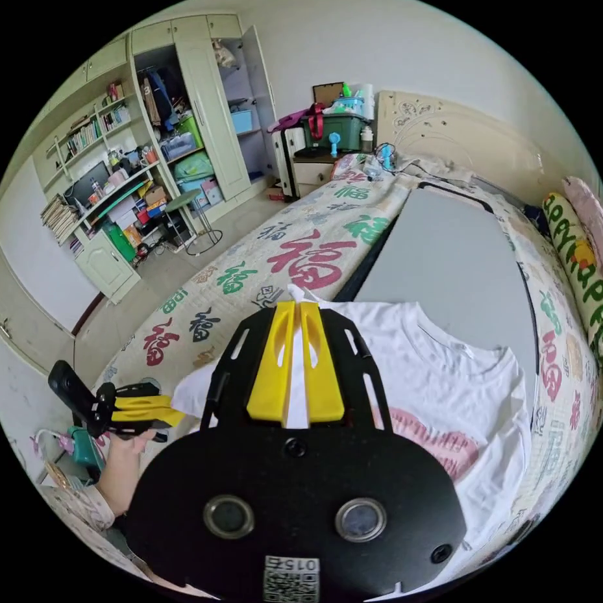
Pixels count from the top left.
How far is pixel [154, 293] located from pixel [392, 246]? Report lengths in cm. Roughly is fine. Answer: 183
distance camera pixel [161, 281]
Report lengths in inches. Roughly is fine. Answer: 57
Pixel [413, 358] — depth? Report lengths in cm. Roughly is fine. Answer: 26
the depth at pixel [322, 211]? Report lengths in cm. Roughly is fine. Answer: 64
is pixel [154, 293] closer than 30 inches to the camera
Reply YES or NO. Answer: NO.
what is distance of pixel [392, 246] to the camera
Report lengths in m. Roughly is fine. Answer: 0.44
